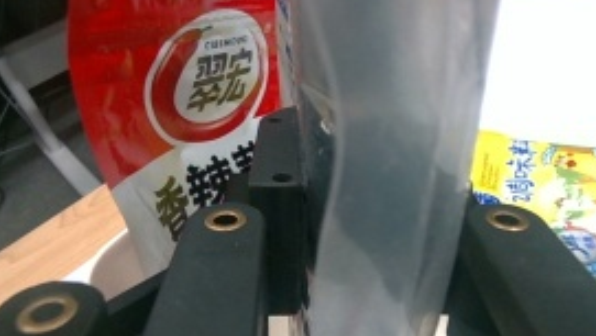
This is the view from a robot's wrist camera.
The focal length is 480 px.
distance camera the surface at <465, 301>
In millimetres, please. I'd say 78mm.
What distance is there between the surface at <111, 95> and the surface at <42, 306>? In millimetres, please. roughly 132mm
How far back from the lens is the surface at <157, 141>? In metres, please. Roughly 0.207m from the viewpoint.
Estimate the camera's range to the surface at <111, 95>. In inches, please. The surface at <111, 95> sits about 7.2in away.
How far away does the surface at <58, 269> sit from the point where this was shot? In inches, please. 14.8in or so.
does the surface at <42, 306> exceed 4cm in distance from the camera Yep
